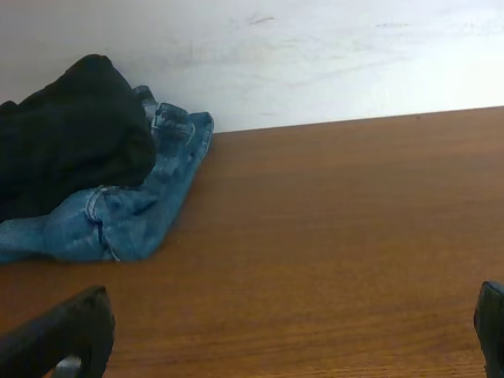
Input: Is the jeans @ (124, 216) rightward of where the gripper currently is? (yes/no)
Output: No.
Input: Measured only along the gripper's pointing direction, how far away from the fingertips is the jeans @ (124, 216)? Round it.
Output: 23 cm.
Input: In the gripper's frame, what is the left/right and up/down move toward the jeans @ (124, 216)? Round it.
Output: 16 cm left, then 12 cm down.
